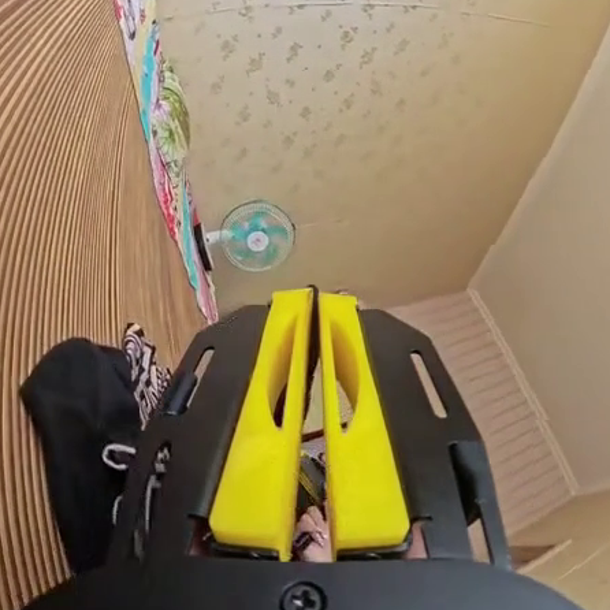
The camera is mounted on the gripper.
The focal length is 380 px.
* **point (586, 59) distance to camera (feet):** 6.3
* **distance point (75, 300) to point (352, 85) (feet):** 6.5
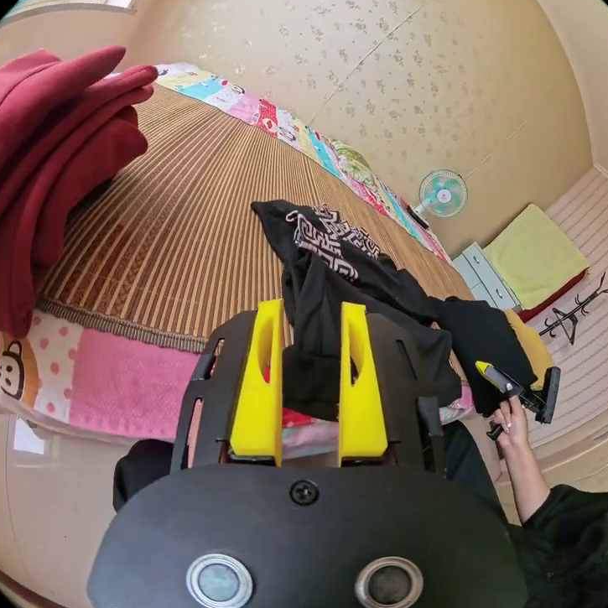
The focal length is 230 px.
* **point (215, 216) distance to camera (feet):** 1.2
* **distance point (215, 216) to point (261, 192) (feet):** 0.6
